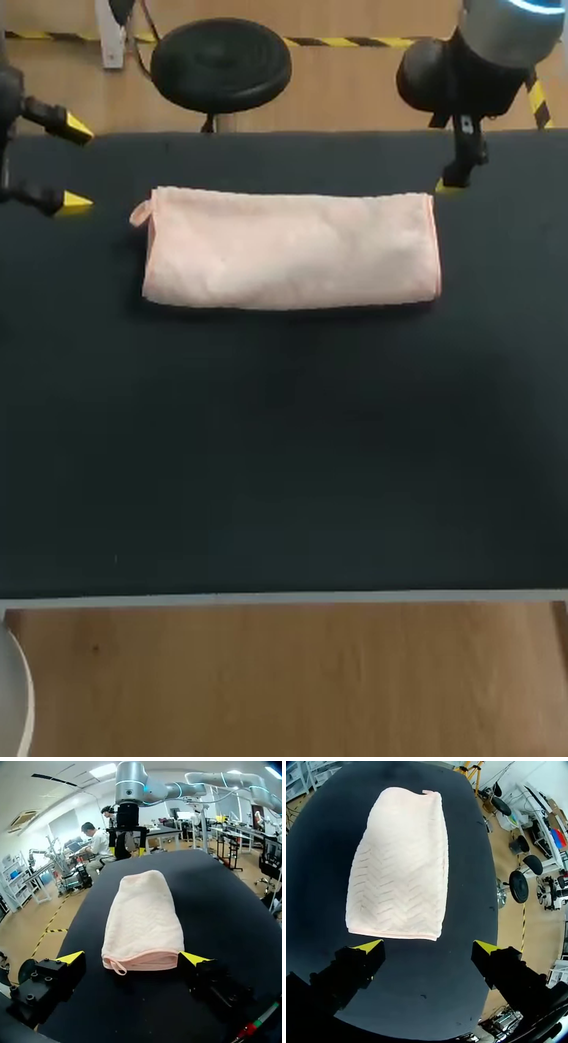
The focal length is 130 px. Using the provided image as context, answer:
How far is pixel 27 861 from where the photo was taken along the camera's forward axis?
106.69 inches

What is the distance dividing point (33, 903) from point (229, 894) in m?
3.92

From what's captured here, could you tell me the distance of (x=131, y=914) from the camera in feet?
1.08

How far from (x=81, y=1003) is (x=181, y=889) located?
44.9cm

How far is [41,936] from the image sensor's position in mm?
1462

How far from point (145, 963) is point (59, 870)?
3.03m

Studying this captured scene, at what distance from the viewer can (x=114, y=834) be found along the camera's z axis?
15.23 inches

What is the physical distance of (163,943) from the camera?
226 mm

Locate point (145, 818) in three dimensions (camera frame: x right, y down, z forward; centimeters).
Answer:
(23.8, -303.8, 384.0)

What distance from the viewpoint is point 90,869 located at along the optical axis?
199.8cm

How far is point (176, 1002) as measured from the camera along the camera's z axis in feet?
0.54

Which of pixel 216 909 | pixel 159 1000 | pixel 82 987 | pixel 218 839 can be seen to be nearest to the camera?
pixel 159 1000

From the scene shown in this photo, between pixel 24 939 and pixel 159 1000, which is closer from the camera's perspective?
pixel 159 1000

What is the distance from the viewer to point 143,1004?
17.3 cm

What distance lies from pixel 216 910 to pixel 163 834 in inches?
66.24

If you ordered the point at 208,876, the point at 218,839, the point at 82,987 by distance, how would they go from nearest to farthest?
the point at 82,987 → the point at 208,876 → the point at 218,839

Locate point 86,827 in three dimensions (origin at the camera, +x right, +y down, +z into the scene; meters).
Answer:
(-0.847, -1.211, 1.631)

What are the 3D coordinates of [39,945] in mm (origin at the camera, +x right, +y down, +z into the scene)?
(-1452, 627, 1309)

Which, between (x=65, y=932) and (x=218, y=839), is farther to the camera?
(x=218, y=839)

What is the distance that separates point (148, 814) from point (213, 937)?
477.3cm

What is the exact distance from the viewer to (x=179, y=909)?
354mm

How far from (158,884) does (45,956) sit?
5.338ft

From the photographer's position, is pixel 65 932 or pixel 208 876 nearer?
pixel 208 876
